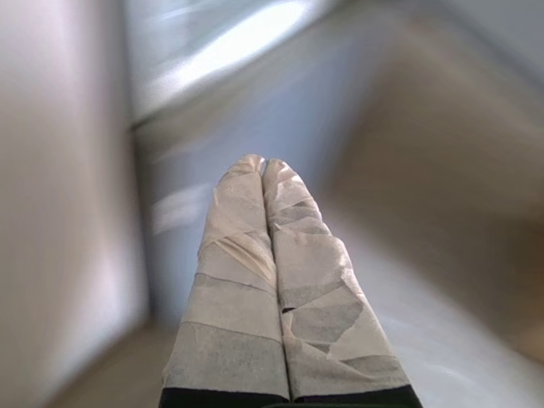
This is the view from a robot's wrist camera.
**Question:** is the spot at pixel (290, 211) nearer to camera compared to the spot at pixel (93, 220)
**Answer:** yes

**Question:** So how far away from us is the spot at pixel (50, 63) in this picture (inches)?
**Answer:** 15.7

**Question:** What's the depth of the spot at pixel (253, 183) in this frame (inches)?
**Answer:** 4.5

**Question:** How far off is the spot at pixel (242, 179) from whoever took this picture (inches)?
**Answer:** 4.6

